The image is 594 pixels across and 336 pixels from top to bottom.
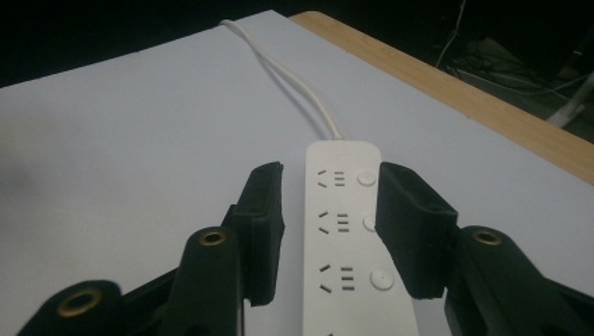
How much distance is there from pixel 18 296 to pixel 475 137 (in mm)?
429

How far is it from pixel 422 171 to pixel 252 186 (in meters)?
0.250

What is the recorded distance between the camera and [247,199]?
0.267 ft

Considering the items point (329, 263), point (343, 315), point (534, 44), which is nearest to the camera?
point (343, 315)

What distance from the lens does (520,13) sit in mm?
1596

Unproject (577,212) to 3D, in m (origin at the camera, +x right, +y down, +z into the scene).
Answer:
(0.250, 0.038, 0.267)

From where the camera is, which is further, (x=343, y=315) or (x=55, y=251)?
(x=55, y=251)

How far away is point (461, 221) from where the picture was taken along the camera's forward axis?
26.1 cm

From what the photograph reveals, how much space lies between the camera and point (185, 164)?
30.4 cm

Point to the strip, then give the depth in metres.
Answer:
(346, 237), 0.214 metres

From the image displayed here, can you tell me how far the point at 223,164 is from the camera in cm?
30.4

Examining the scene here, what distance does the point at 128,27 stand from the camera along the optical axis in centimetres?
47.3

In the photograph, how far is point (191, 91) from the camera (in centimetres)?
38.7

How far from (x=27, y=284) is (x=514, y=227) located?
0.387 m

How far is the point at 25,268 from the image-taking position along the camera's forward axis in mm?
231

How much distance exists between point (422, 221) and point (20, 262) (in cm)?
29.8

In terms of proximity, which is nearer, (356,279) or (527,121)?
(356,279)

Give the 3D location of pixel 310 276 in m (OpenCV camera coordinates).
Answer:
(0.009, 0.070, 0.196)
